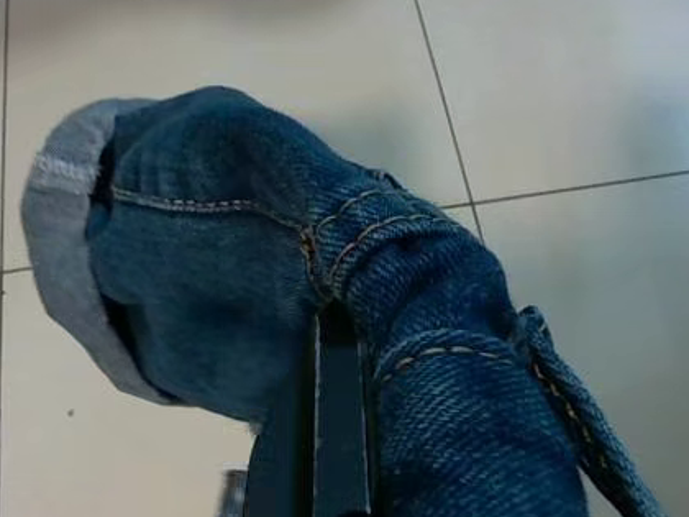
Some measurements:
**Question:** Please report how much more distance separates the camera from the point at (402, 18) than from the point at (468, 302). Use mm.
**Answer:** 815

